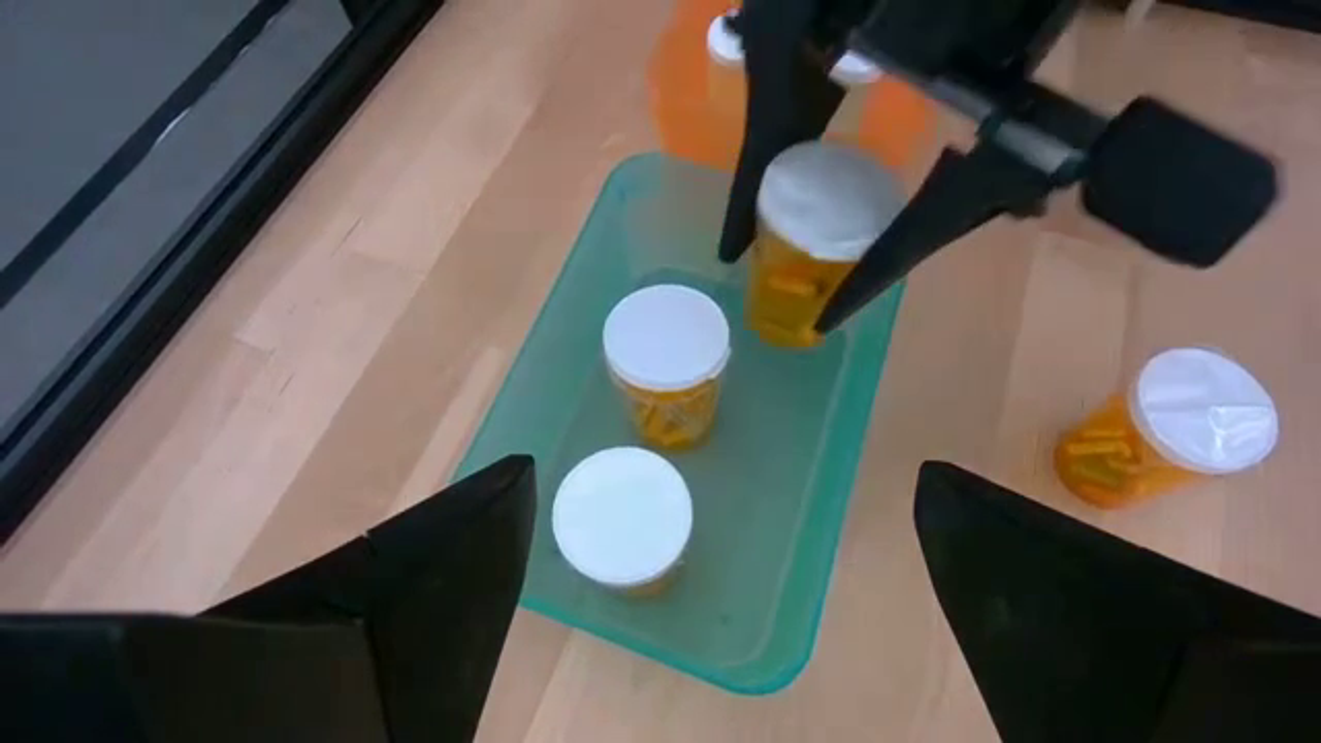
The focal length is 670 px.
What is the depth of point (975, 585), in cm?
8.7
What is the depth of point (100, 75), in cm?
160.3
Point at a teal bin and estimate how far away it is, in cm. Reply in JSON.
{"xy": [727, 628], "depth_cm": 26.5}
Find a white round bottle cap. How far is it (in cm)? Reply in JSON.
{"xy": [622, 512], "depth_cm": 21.6}
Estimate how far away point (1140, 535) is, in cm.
27.7
